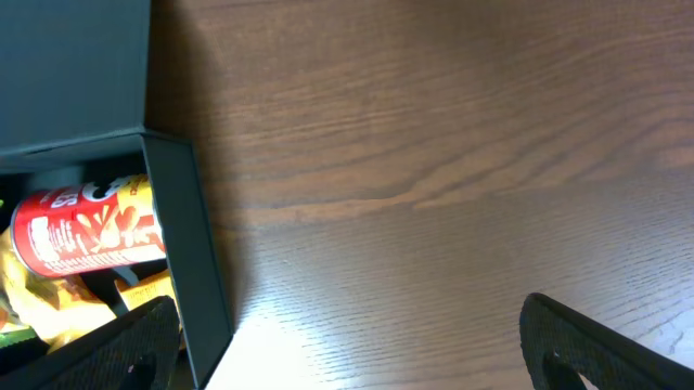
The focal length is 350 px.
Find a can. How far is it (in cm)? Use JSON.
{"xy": [85, 226], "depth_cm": 21.6}
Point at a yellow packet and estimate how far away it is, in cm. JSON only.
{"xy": [54, 303], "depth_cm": 25.6}
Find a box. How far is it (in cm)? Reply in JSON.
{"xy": [76, 137], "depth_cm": 21.2}
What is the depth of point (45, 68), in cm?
23.2
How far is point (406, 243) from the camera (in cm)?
31.9
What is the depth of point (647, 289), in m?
0.336
